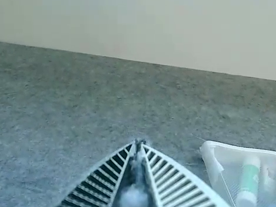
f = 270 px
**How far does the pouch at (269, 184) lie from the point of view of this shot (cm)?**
33.9cm

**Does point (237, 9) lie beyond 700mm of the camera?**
No

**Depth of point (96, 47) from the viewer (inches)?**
19.8in

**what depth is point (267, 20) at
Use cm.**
43.9cm

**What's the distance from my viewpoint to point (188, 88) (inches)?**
19.9in

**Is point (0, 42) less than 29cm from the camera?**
No

